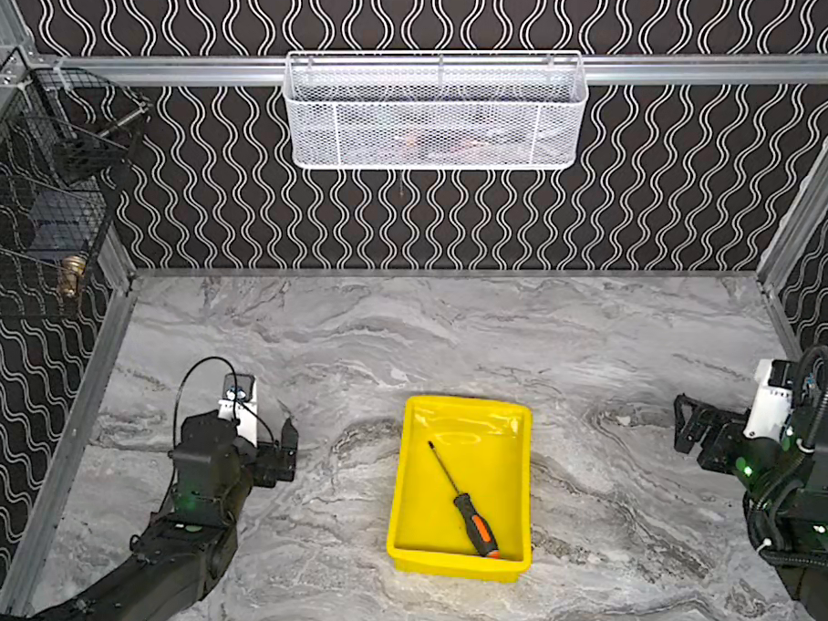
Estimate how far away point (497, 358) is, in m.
1.113
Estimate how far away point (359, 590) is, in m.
0.879
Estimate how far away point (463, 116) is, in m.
0.620
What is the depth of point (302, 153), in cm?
92.7
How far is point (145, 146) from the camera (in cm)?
107.2
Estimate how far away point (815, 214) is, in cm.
113.1
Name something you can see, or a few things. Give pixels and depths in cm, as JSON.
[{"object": "orange black handled screwdriver", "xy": [481, 531], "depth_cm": 89.3}, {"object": "black wire basket", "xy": [21, 232], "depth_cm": 95.4}, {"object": "yellow plastic bin", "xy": [486, 448], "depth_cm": 100.7}, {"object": "white wire mesh basket", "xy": [460, 111], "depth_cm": 61.5}]
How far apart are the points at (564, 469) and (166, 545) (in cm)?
57.2
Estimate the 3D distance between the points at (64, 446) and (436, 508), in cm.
59.9
